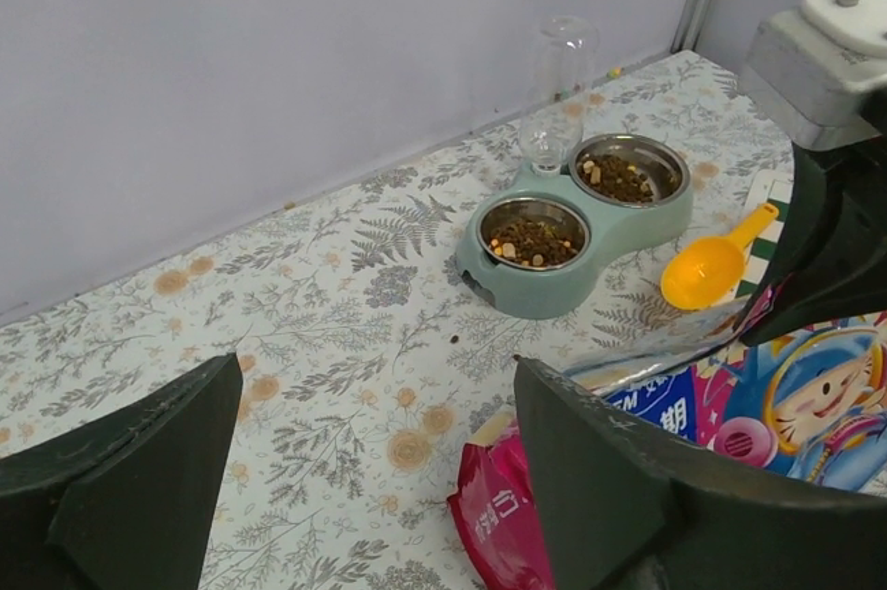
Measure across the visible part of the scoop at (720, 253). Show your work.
Real span ≈ 5.3 cm
Opposite edges: (707, 237), (741, 277)
Apparent span = √((741 - 707)² + (277 - 237)²) = 52 px
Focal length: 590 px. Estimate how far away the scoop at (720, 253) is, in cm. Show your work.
Distance from the camera = focal length × real span / apparent span = 590 × 5.3 / 52 = 60.1 cm
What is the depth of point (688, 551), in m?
0.067
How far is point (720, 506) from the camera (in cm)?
6.1
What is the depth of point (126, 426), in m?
0.096
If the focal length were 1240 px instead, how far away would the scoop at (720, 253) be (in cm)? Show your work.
Distance from the camera = focal length × real span / apparent span = 1240 × 5.3 / 52 = 126.4 cm
